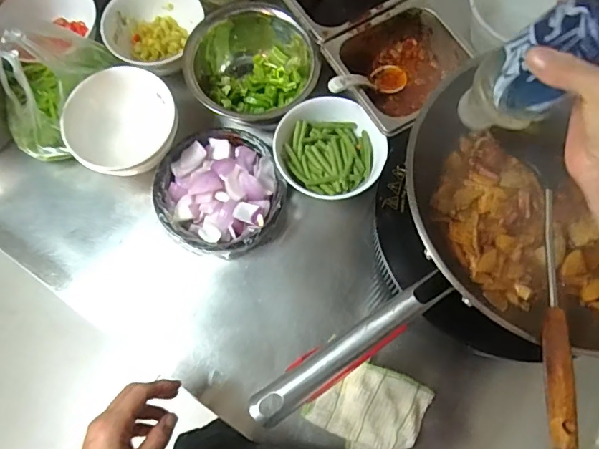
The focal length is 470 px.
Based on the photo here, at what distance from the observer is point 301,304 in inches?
23.97

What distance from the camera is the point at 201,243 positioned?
584 mm

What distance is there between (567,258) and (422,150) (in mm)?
199

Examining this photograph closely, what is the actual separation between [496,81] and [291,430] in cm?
43.5

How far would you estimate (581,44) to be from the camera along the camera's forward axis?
313mm

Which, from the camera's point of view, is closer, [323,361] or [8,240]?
[323,361]

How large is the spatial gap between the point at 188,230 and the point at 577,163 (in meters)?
0.444

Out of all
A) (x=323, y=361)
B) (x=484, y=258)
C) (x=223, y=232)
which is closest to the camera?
(x=323, y=361)

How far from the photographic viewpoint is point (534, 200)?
1.725 ft

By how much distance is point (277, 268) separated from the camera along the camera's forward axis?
63.5cm

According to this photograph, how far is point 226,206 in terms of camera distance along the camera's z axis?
1.968 feet

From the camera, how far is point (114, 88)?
63.2 cm

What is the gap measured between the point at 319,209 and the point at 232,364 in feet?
0.766

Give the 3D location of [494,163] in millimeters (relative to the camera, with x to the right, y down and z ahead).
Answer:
(226, -71, 551)

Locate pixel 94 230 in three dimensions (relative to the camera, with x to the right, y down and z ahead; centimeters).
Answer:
(-28.8, 0.8, 65.8)

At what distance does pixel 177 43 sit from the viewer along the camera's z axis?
2.363 feet

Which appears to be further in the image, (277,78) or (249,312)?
(277,78)

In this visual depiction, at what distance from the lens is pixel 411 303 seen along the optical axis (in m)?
0.418

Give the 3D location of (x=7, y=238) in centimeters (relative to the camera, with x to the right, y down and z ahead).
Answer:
(-40.8, 2.0, 65.4)

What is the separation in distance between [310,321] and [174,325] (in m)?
1.144

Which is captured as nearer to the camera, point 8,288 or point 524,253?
point 524,253

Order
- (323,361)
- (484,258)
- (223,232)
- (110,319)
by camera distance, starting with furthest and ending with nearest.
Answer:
1. (110,319)
2. (223,232)
3. (484,258)
4. (323,361)

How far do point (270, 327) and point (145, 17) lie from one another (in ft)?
1.640
